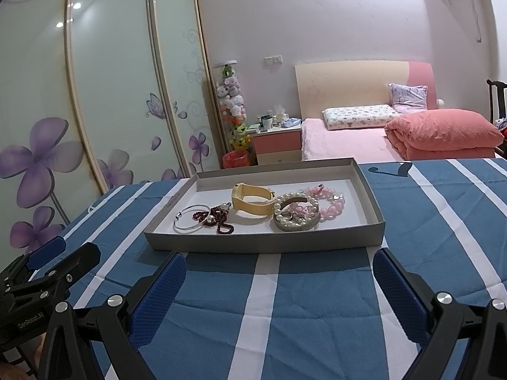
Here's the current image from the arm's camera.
Judging by eye, the yellow watch seen at 242,189 is 14.9 inches from the camera.
The yellow watch seen at 242,189 is roughly 2.7 inches across.
Looking at the nightstand seen at 277,145 and the striped cloth seen at 287,338, what sits nearer the lens is the striped cloth.
